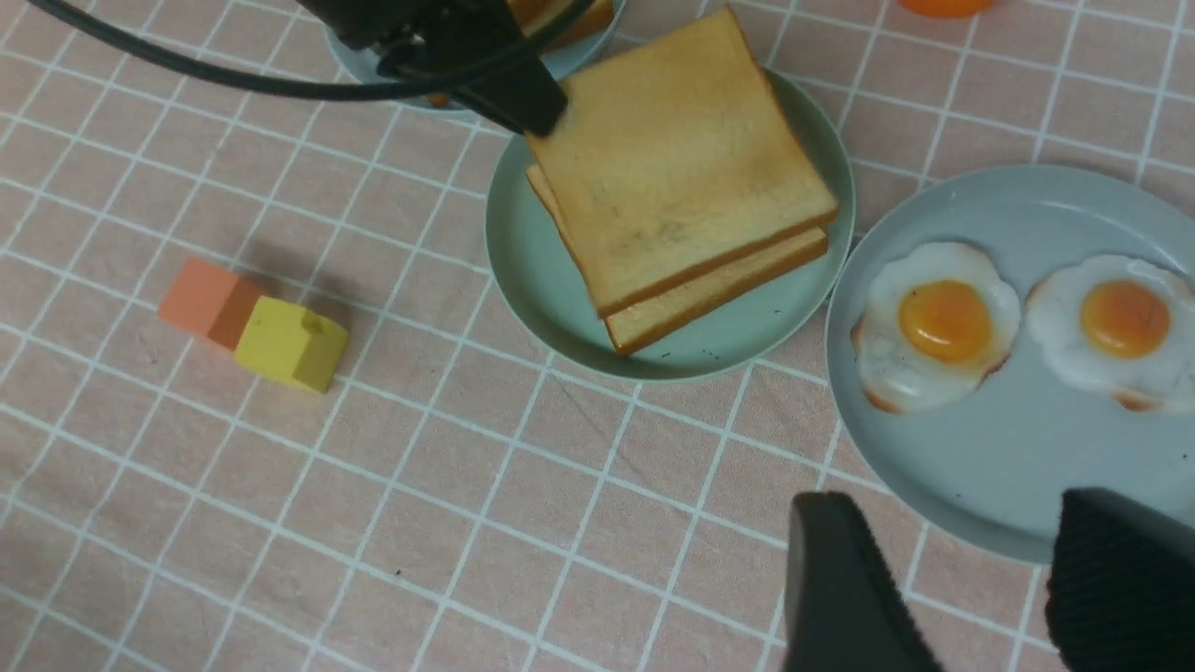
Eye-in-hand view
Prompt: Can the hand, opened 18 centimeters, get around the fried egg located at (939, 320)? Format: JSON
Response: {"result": true}

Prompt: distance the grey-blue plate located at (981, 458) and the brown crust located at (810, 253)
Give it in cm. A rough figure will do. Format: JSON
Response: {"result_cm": 12}

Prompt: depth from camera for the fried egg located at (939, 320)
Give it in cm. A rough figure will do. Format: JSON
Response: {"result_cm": 39}

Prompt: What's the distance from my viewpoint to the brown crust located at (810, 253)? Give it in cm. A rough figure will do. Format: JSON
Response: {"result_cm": 41}

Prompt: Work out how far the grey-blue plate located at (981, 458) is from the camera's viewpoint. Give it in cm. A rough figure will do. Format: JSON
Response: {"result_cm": 38}

